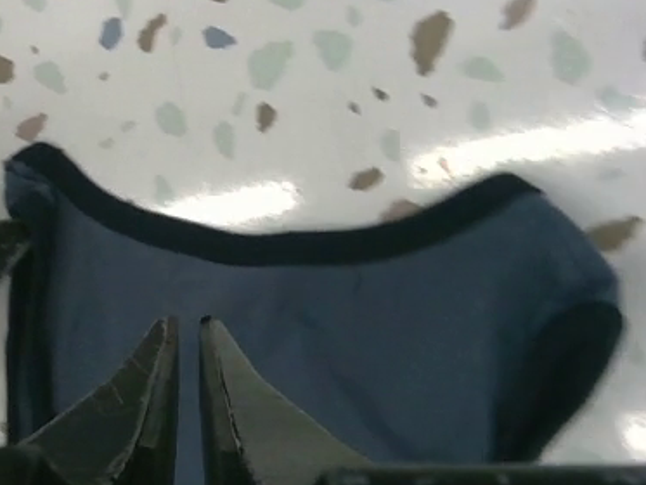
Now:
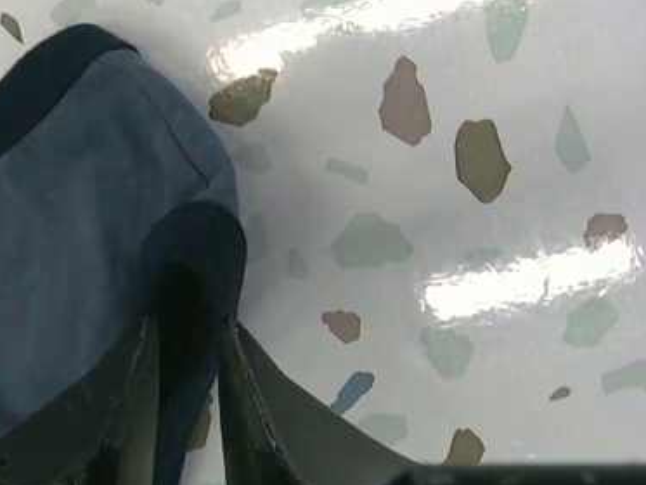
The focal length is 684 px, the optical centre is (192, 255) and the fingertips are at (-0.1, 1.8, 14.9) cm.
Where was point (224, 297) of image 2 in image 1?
[591, 371]
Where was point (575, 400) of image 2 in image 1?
out of view
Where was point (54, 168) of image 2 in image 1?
[465, 264]
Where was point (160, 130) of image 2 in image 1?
[561, 252]
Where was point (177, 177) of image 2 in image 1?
[569, 283]
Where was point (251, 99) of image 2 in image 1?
[618, 236]
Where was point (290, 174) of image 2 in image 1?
[640, 290]
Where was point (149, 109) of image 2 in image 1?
[555, 237]
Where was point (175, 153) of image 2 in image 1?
[572, 268]
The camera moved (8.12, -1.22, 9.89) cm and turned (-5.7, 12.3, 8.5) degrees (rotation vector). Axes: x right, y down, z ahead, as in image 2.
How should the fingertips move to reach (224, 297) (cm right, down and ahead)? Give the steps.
Same point in image 1: (591, 371)
Lens distortion: small
With the camera's turn undone = (591, 371) rotated by (5.7, -12.3, -8.5) degrees = (418, 251)
Disparity in x = 418 − 224 = 194 px
Pixels from centre = 418 − 192 = 226 px
Depth = (focal length × move right − pixels from centre × move ahead) ÷ disparity = (684 × 8.12 − 226 × 9.89) ÷ 194 = (5554.08 − 2235.14) ÷ 194 = 3318.94 ÷ 194 = 17.1 cm
Right of the camera = (x − centre x) × depth ÷ focal length = (224 − 192) × 17.1 ÷ 684 = 0.8 cm
Down from the camera = (y − centre y) × depth ÷ focal length = (297 − 255) × 17.1 ÷ 684 = 1.1 cm
From the fingertips = (right, down, depth) − fingertips = (0.8, 1.1, 17.1) − (-0.1, 1.8, 14.9) = (0.9, -0.7, 2.2) cm
Is that point where the fingertips would close? no
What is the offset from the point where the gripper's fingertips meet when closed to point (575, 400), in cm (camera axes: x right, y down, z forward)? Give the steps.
Same point in image 1: out of view, so can't triangulate
Estimated depth ≈ 17.5 cm
Right of the camera = (x − centre x) × depth ÷ focal length = (575 − 192) × 17.5 ÷ 684 = 9.8 cm
Down from the camera = (y − centre y) × depth ÷ focal length = (400 − 255) × 17.5 ÷ 684 = 3.7 cm
From the fingertips = (right, down, depth) − fingertips = (9.8, 3.7, 17.5) − (-0.1, 1.8, 14.9) = (9.9, 1.9, 2.6) cm
Is that point where the fingertips would close? no
